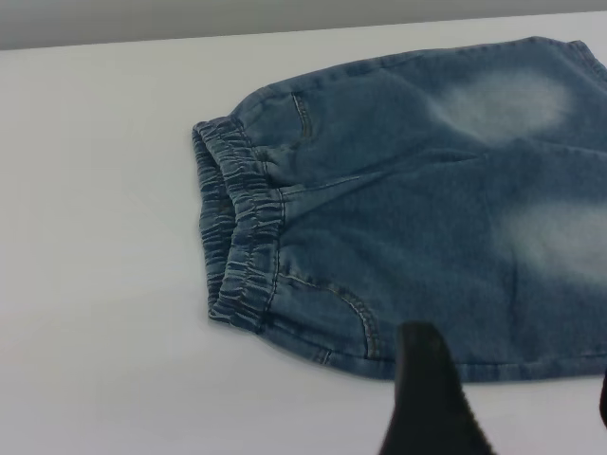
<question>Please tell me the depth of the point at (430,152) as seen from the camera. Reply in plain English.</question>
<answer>57.1 centimetres or so.</answer>
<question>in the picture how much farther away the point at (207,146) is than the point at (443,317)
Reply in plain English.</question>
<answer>The point at (207,146) sits 9.8 centimetres further back.</answer>
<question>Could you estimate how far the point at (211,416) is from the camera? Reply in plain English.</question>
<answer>Somewhere near 42.5 centimetres.</answer>
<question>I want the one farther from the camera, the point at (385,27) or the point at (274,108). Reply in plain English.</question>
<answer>I'd go with the point at (385,27).</answer>
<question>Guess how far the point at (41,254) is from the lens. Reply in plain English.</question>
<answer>Estimated at 50.2 centimetres.</answer>
